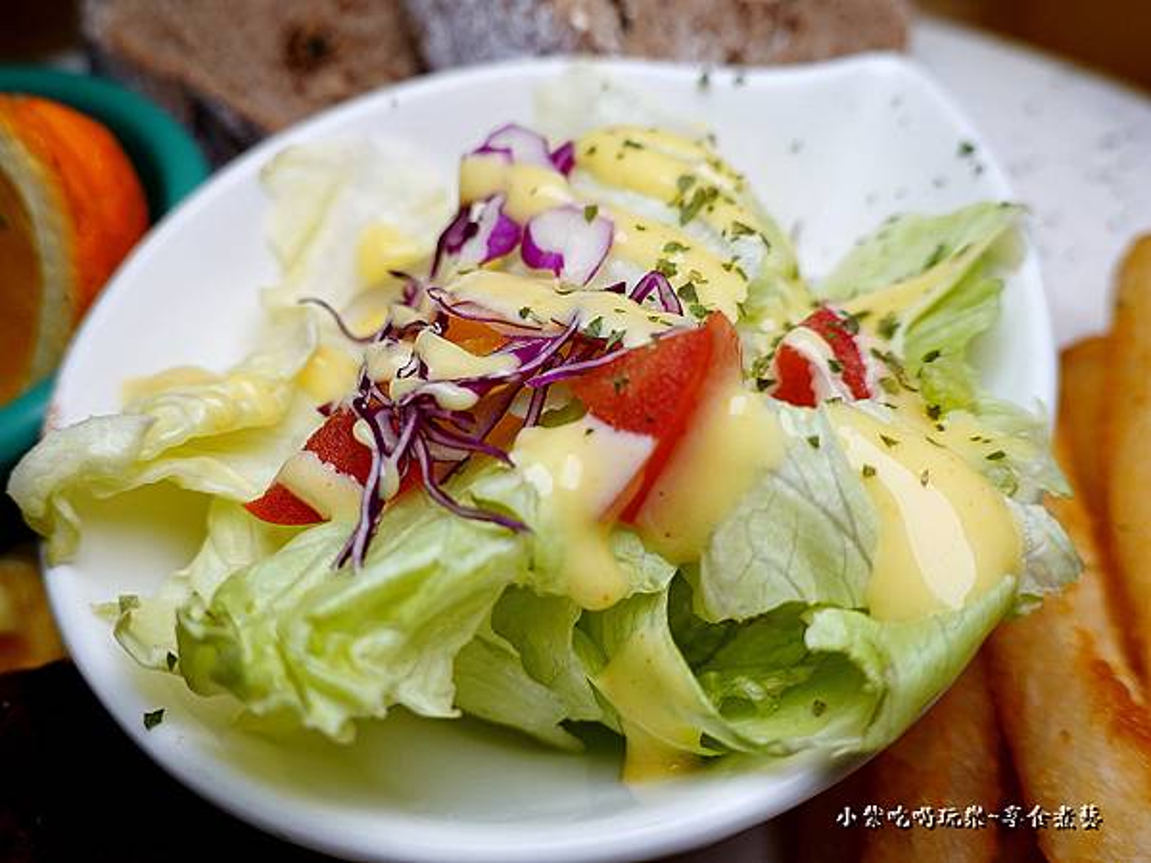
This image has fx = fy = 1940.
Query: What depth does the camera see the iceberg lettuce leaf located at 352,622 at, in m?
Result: The camera is 0.243 m from the iceberg lettuce leaf located at 352,622.
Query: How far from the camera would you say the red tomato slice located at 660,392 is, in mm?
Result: 251 mm or so.
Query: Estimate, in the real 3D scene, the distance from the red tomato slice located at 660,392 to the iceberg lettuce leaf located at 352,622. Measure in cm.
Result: They're about 4.9 cm apart.
